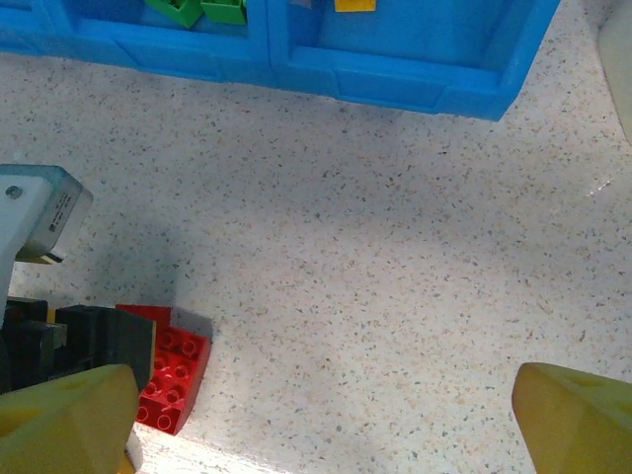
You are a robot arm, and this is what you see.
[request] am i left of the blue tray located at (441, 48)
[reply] Yes
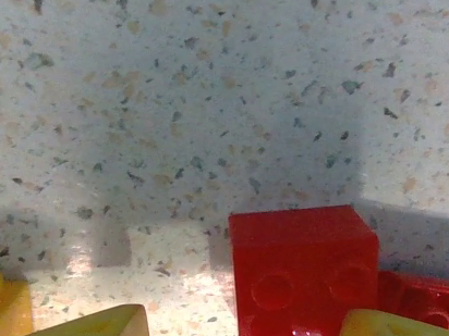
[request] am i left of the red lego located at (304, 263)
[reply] Yes
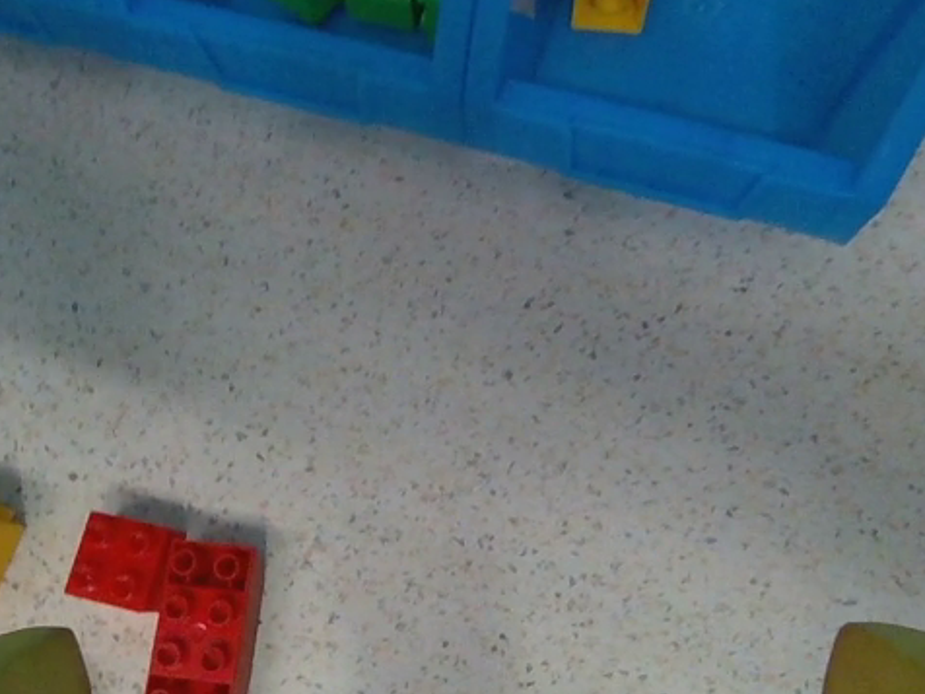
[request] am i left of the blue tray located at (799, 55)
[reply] Yes
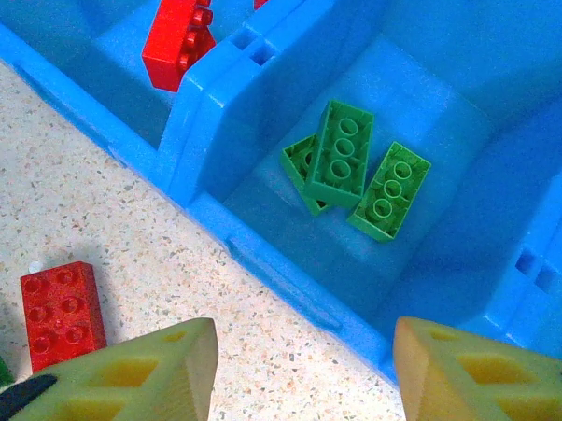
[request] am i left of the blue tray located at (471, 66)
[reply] Yes
